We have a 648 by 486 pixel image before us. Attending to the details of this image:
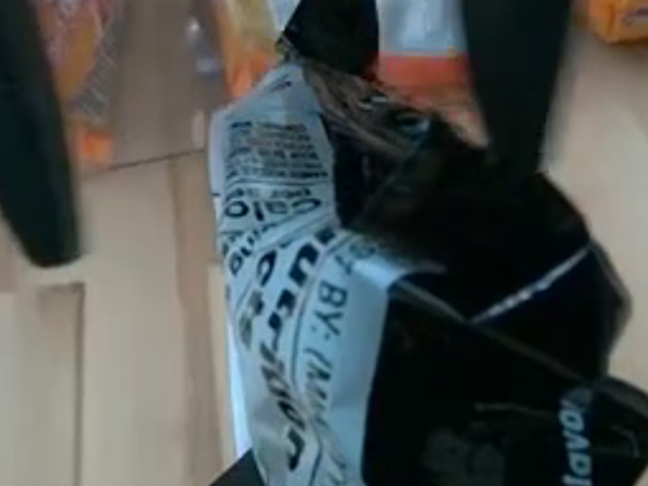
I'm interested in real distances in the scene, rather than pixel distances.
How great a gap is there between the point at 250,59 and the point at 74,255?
0.786 feet

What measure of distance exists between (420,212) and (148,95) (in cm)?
28.9

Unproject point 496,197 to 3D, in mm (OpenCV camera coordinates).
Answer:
(17, -4, 81)

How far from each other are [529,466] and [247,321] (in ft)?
0.09

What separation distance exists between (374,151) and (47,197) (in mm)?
33

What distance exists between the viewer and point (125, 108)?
344 millimetres

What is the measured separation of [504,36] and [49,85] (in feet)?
0.15

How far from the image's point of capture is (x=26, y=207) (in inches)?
3.07

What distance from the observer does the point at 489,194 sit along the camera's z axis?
0.08 meters

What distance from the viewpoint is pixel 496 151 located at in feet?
0.28

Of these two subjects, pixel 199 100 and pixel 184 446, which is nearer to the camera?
pixel 184 446

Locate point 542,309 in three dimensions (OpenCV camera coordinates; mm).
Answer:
(19, 6, 71)

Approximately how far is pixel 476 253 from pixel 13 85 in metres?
0.04

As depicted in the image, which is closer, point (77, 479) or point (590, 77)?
point (77, 479)

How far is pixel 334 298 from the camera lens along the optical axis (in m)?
0.07

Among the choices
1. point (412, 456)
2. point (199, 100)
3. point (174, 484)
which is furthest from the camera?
point (199, 100)

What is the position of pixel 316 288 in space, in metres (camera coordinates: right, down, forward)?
(-0.001, 0.004, 0.071)

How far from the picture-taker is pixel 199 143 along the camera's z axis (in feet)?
1.09

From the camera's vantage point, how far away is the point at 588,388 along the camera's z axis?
69mm

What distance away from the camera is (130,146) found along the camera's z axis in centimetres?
33.0

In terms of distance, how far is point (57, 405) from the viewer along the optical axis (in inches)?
10.07

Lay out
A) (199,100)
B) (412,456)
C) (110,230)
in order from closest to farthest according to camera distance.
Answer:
(412,456)
(110,230)
(199,100)
